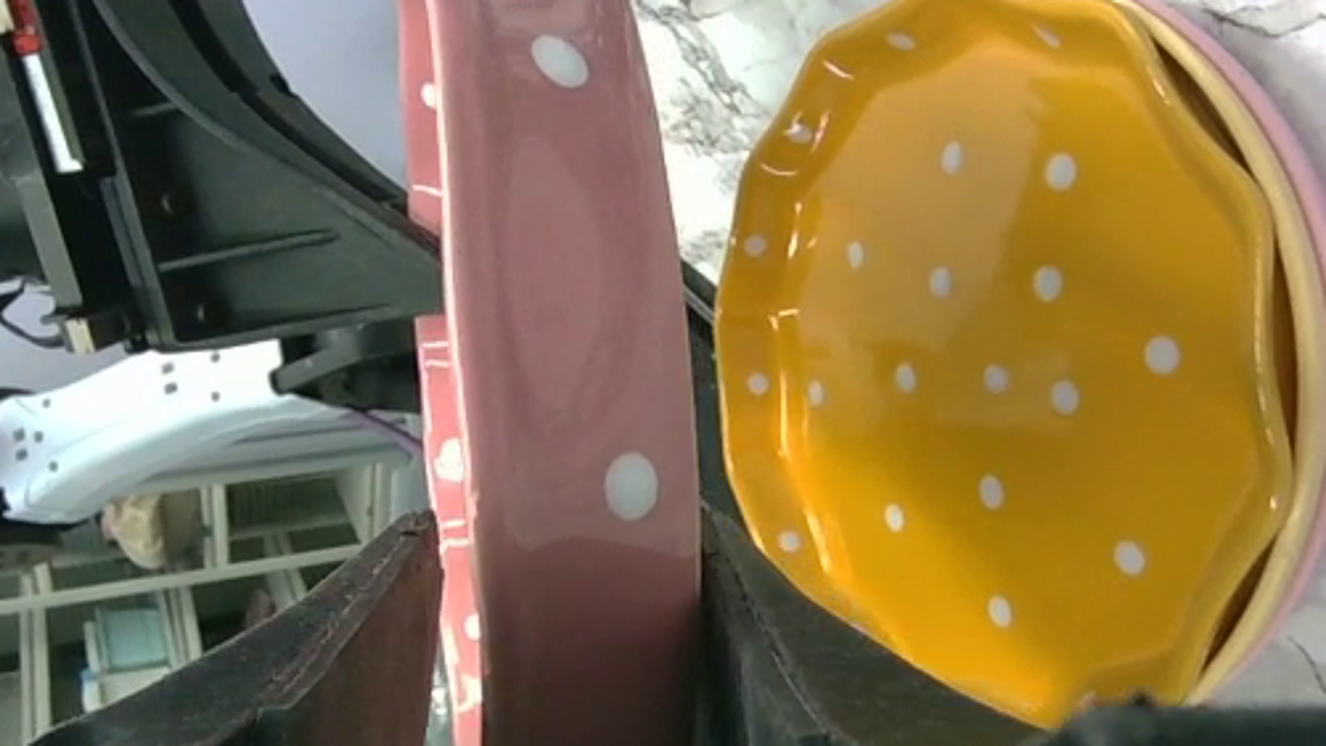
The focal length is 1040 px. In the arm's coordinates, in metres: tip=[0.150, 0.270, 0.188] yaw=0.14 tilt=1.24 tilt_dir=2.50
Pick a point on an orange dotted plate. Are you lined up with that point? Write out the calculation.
Orange dotted plate: pixel (1009, 448)
Going straight down, the gripper lands at: (1190, 441)
Gap right in the picture ≈ -0.050 m
Gap up in the picture ≈ -0.010 m
Picture right, in the arm's axes = (cos(yaw), sin(yaw)) = (cos(0.14), sin(0.14)) = (0.990, 0.140)
Picture up, in the arm's axes = (-sin(yaw), cos(yaw)) = (-0.140, 0.990)
Move = gap right · picture right + gap up · picture up = -0.050 · (0.990, 0.140) + (-0.010) · (-0.140, 0.990) = (-0.048, -0.017) m
Target = tip + move = (0.150, 0.270) + (-0.048, -0.017) = (0.102, 0.253) m
Distance to move = √((-0.048)² + (-0.017)²) = 0.051 m
Lined up (within 0.02 m)? 0.051 ≥ 0.02, so no
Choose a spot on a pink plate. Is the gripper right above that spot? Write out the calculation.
Pink plate: pixel (557, 347)
Going straight down, the gripper lands at: (1190, 441)
Gap right in the picture ≈ 0.031 m, ignoring height (the point only appears left of the landing spot because of the viewpoint)
Gap up in the picture ≈ 0.029 m
Picture right, in the arm's axes = (cos(yaw), sin(yaw)) = (cos(0.14), sin(0.14)) = (0.990, 0.140)
Picture up, in the arm's axes = (-sin(yaw), cos(yaw)) = (-0.140, 0.990)
Move = gap right · picture right + gap up · picture up = 0.031 · (0.990, 0.140) + 0.029 · (-0.140, 0.990) = (0.027, 0.033) m
Target = tip + move = (0.150, 0.270) + (0.027, 0.033) = (0.177, 0.303) m
Distance to move = √(0.027² + 0.033²) = 0.043 m
Lined up (within 0.02 m)? 0.043 ≥ 0.02, so no
